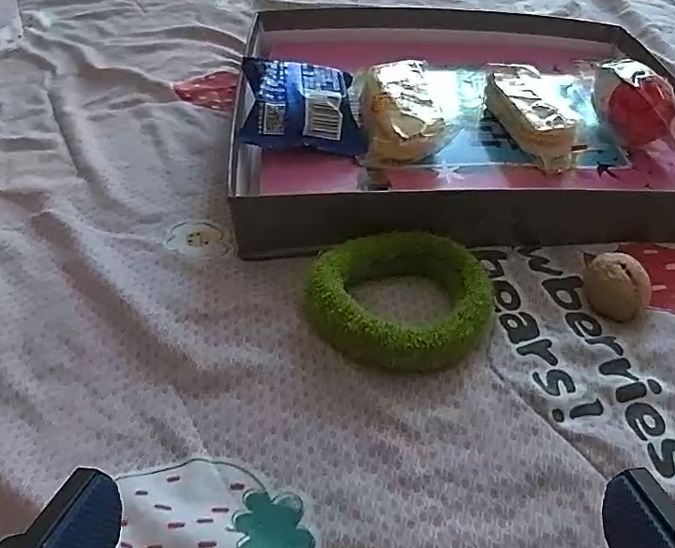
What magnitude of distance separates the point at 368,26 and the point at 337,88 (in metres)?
0.126

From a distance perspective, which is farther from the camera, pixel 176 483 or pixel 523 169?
pixel 523 169

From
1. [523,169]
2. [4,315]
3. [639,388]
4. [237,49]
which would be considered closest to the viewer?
[639,388]

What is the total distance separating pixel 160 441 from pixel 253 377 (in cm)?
4.5

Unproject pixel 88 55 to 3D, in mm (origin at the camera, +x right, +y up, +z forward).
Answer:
(-209, 184, 428)

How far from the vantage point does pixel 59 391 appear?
0.217m

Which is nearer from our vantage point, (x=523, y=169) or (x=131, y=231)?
(x=131, y=231)

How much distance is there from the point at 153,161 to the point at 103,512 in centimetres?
26.5

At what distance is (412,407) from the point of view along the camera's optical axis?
215 mm

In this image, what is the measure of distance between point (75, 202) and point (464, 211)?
210 mm

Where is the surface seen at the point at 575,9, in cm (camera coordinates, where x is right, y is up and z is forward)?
(22.3, 25.7, 48.0)

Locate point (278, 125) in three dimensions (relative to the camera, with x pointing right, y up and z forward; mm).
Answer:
(-33, 82, 311)

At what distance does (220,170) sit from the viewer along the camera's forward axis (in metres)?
0.329

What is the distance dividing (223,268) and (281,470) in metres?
0.107

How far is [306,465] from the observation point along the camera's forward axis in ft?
0.653

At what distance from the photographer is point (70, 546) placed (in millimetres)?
86

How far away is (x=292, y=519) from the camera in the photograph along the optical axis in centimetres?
18.3

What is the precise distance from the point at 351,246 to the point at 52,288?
145 millimetres

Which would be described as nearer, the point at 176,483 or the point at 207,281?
the point at 176,483

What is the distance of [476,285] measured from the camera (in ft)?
0.794

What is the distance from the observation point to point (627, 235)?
28.5cm

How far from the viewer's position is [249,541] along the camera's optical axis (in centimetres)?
17.6

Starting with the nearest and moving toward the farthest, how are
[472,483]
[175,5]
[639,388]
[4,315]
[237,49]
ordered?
1. [472,483]
2. [639,388]
3. [4,315]
4. [237,49]
5. [175,5]
